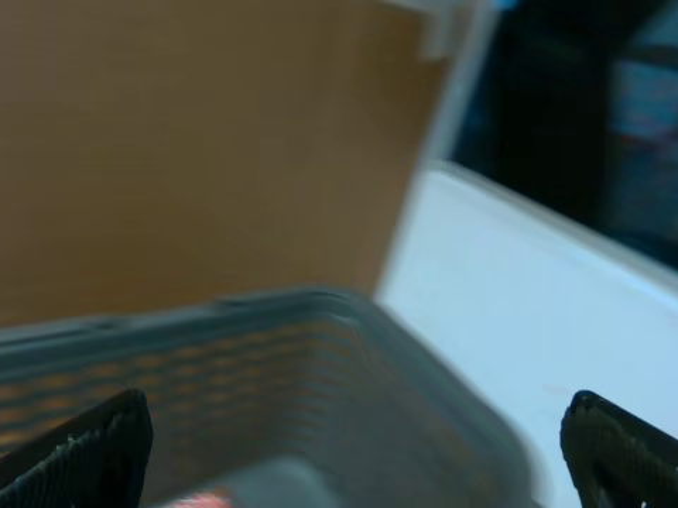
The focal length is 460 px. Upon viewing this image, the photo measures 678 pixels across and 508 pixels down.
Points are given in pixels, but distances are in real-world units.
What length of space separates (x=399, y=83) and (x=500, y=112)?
0.556 feet

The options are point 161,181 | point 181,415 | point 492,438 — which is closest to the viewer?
point 492,438

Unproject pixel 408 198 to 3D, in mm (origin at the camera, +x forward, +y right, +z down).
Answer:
(772, 118, -94)

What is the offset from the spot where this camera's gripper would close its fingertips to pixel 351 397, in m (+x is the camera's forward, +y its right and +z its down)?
(0.419, 0.012, 0.127)

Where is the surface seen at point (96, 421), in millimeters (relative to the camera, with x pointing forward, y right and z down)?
(82, -43, 30)

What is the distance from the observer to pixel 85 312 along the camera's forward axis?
0.53 metres

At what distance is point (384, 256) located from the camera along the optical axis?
815mm

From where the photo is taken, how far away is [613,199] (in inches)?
22.75

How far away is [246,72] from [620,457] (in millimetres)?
506

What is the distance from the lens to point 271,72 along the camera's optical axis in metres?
0.52

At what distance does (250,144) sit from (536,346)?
0.48 meters

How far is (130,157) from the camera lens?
474mm

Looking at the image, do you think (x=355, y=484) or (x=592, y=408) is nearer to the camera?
(x=592, y=408)

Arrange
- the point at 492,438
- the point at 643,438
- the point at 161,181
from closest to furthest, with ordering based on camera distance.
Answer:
the point at 643,438
the point at 492,438
the point at 161,181

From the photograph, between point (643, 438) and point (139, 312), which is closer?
point (643, 438)

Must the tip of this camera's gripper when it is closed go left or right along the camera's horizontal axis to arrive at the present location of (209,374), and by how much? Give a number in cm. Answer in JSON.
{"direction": "left", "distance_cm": 12.9}

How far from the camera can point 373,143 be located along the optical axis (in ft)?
2.18

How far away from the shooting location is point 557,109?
2.033 feet

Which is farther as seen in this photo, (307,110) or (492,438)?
(307,110)

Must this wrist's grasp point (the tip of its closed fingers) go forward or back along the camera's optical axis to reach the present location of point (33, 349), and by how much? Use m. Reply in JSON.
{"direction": "forward", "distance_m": 0.246}

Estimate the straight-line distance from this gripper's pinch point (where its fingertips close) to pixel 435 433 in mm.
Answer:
361

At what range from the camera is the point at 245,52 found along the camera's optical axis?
1.600 feet

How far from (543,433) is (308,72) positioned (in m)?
0.59

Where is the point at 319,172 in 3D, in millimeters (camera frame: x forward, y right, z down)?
(631, -26, -111)

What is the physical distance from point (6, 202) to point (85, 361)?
0.590 feet

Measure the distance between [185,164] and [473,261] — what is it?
17.49 inches

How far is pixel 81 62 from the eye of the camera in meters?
0.41
